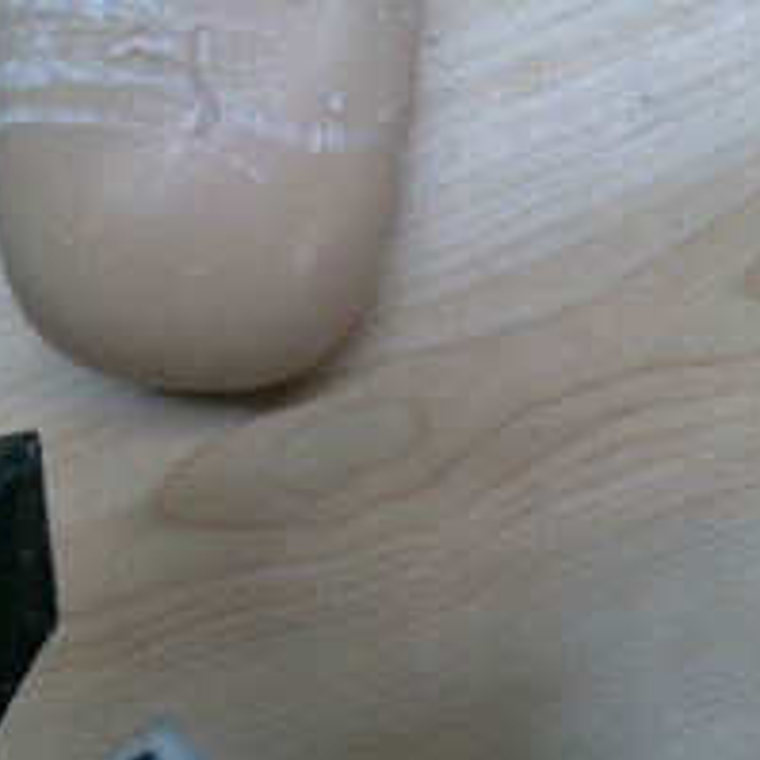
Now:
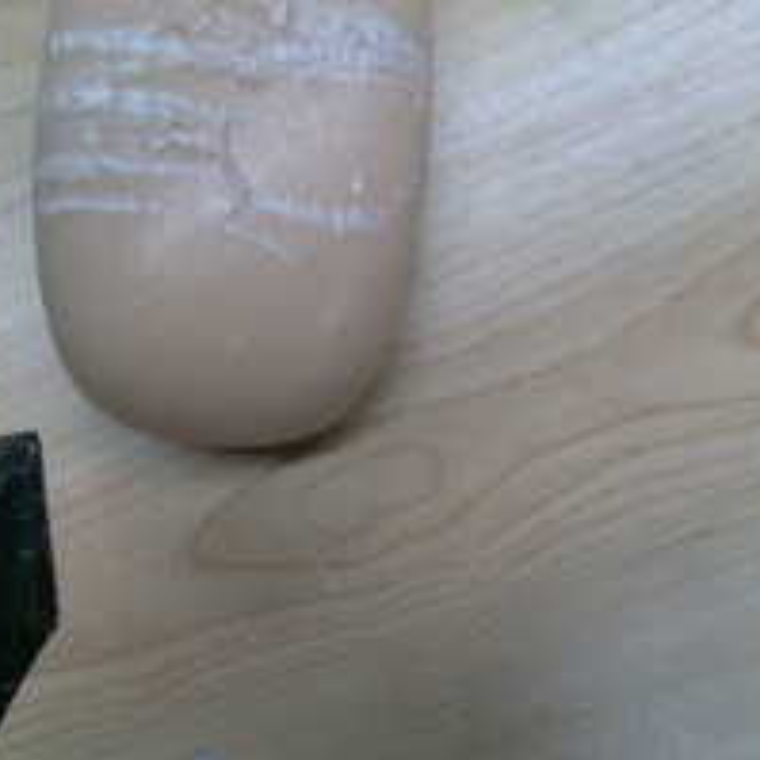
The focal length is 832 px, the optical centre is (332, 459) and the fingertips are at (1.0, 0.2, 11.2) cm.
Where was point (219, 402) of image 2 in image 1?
[182, 342]
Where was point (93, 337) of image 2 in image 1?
[44, 263]
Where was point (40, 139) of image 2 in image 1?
out of view
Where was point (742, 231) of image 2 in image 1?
[755, 174]
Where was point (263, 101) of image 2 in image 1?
[235, 5]
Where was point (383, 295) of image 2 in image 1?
[363, 228]
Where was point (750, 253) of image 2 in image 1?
out of view
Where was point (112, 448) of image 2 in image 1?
[71, 393]
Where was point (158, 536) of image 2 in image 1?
[118, 489]
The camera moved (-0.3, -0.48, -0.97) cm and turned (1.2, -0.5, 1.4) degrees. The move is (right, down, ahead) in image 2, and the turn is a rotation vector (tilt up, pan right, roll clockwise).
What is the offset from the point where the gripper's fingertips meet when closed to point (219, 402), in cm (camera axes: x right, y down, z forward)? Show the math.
Match in image 1: (182, 342)
Lens distortion: small
Without the rotation = (182, 342) rotated by (-1.2, 0.5, -1.4) degrees = (187, 363)
Parallax in y = 363 - 402 = -39 px
Pixels from centre = 363 - 459 = -96 px
Depth = (focal length * move down - pixels from centre * move ahead) / parallax = (832 * (-0.48) - (-96) * (-0.97)) / (-39) = (-399.36 - 93.12) / (-39) = -492.48 / (-39) = 12.6 cm
Right of the camera = (x - centre x) * depth / focal length = (219 - 332) * 12.6 / 832 = -1.7 cm
Down from the camera = (y - centre y) * depth / focal length = (402 - 459) * 12.6 / 832 = -0.9 cm
From the fingertips = (right, down, depth) - fingertips = (-1.7, -0.9, 12.6) - (1.0, 0.2, 11.2) = (-2.7, -1.1, 1.4) cm
Is that point where the fingertips would close? no
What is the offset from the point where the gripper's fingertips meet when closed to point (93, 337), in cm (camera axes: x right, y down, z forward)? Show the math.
Match in image 1: (44, 263)
Lens distortion: small
Without the rotation = (44, 263) rotated by (-1.2, 0.5, -1.4) degrees = (49, 289)
Parallax in y = 289 - 337 = -48 px
Pixels from centre = 289 - 459 = -170 px
Depth = (focal length * move down - pixels from centre * move ahead) / parallax = (832 * (-0.48) - (-170) * (-0.97)) / (-48) = (-399.36 - 164.9) / (-48) = -564.26 / (-48) = 11.8 cm
Right of the camera = (x - centre x) * depth / focal length = (93 - 332) * 11.8 / 832 = -3.4 cm
Down from the camera = (y - centre y) * depth / focal length = (337 - 459) * 11.8 / 832 = -1.7 cm
From the fingertips = (right, down, depth) - fingertips = (-3.4, -1.7, 11.8) - (1.0, 0.2, 11.2) = (-4.4, -1.9, 0.6) cm
Is that point where the fingertips would close? maybe
